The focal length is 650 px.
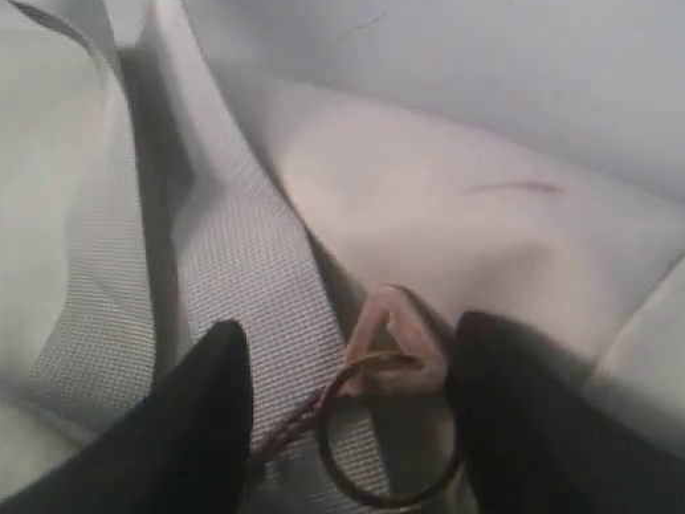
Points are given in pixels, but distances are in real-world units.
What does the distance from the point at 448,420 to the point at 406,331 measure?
0.057ft

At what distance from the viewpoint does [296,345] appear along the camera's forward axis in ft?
0.42

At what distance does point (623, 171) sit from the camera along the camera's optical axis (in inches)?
5.77

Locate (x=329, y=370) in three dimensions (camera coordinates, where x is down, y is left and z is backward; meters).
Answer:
(0.021, 0.003, -0.124)

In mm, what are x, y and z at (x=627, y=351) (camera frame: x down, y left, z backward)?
(14, -44, -103)

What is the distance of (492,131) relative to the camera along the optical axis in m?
0.16

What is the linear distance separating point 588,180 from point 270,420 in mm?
74

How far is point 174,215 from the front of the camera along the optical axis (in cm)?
15.1

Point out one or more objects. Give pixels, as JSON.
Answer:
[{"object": "metal pull-ring", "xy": [384, 501]}]

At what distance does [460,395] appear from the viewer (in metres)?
0.11

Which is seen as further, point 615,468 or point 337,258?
point 337,258

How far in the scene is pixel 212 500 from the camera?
0.309 feet

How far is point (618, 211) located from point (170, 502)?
0.273ft

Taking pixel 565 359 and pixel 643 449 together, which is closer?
pixel 643 449

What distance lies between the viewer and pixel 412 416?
0.12 meters

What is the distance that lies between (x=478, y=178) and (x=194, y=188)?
0.07 metres

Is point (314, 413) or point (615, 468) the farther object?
point (314, 413)

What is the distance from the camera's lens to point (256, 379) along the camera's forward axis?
128 millimetres
